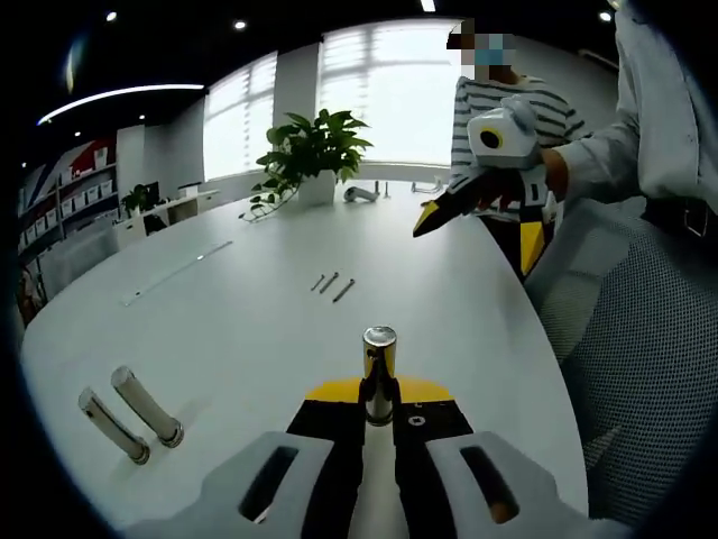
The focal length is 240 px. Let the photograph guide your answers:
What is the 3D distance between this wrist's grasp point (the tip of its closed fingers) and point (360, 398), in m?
0.03

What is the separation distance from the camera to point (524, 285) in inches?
12.16

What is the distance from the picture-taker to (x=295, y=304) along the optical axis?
0.26 metres

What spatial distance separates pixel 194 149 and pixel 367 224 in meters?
4.47

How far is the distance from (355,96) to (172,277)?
8.594ft

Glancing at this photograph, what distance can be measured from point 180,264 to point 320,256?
12.15 inches

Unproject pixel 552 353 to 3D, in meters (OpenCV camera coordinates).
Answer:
(0.174, 0.078, 0.176)

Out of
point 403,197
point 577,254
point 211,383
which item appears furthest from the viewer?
point 403,197

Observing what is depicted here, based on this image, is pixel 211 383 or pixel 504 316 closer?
pixel 211 383

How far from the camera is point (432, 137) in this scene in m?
2.06

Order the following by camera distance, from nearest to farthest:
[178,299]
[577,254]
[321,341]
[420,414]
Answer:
[420,414], [321,341], [577,254], [178,299]

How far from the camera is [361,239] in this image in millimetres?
462

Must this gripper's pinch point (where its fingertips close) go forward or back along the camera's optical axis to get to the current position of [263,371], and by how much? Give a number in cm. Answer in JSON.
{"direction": "forward", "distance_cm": 5.2}

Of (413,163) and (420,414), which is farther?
(413,163)

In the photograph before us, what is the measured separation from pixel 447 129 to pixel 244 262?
2348mm

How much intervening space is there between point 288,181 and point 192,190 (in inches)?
129.64

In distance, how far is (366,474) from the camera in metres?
0.10

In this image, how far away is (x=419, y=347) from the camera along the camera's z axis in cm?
20.0

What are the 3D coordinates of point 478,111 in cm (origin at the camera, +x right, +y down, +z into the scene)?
(33.0, -51.9, 57.7)

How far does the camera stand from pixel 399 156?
2239 mm

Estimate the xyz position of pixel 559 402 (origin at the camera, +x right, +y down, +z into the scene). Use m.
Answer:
(0.147, 0.103, 0.125)

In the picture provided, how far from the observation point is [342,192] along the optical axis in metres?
1.16

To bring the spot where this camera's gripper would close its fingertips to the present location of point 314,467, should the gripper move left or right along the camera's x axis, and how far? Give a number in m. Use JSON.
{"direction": "left", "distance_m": 0.019}

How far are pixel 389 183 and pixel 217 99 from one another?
143.31 inches

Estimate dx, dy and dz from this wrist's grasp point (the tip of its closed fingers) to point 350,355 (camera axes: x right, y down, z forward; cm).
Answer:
(-2.5, 1.1, 7.6)

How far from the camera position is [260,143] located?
2.60 meters
